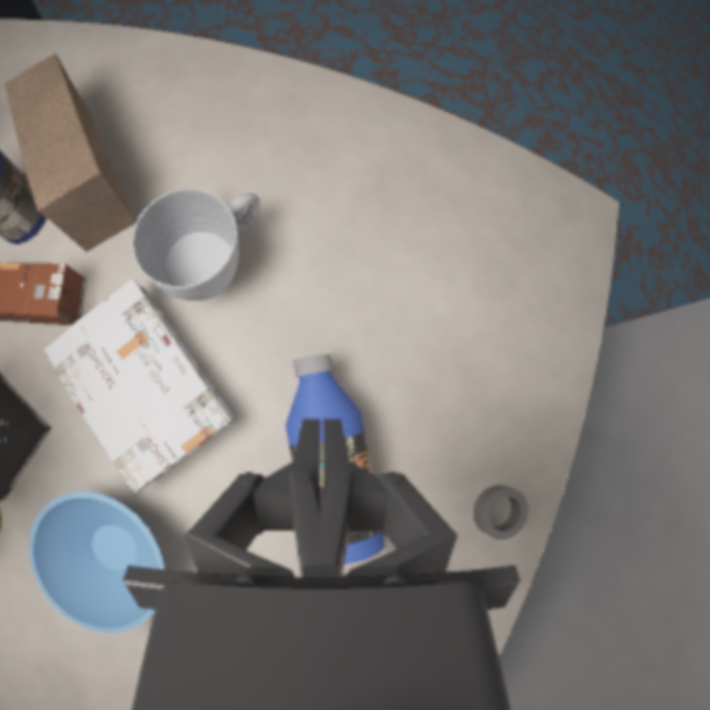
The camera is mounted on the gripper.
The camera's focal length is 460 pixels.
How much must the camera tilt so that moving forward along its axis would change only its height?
12°
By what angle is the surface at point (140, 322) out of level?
0°
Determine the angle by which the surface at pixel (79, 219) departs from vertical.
0°
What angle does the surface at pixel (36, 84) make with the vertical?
90°
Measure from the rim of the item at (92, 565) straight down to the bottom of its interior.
51 millimetres
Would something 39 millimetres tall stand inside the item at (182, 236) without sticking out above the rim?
Yes
